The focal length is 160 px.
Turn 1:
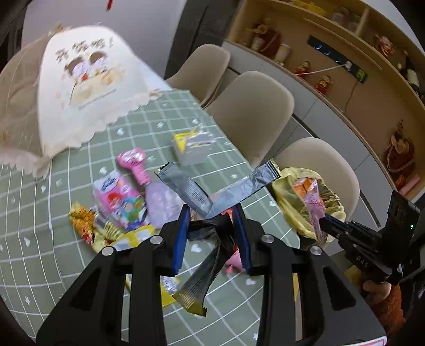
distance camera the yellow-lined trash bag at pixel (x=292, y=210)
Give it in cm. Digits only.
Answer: 32.4
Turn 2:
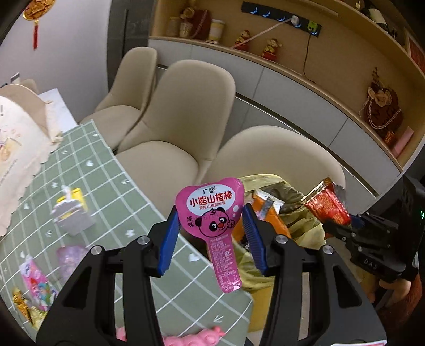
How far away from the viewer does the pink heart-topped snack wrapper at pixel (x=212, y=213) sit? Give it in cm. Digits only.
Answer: 10.5
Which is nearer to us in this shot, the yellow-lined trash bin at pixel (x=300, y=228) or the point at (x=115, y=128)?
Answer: yellow-lined trash bin at pixel (x=300, y=228)
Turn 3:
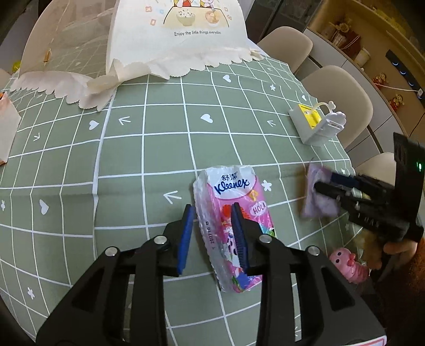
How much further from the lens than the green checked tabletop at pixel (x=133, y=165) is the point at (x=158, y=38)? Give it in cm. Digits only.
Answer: 3.1
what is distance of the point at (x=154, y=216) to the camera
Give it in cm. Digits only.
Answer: 12.9
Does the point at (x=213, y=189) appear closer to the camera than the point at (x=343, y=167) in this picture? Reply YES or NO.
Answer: YES
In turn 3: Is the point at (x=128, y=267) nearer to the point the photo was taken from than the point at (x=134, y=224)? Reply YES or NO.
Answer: YES
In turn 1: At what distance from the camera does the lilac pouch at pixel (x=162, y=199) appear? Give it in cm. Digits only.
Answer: 25.4
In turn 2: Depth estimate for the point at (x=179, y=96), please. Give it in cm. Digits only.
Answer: 69.0
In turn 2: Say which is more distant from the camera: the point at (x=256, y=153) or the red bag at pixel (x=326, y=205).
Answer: point at (x=256, y=153)
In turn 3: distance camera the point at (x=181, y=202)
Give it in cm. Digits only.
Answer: 14.0
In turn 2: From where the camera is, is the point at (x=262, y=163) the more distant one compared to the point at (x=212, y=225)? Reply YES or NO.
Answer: YES
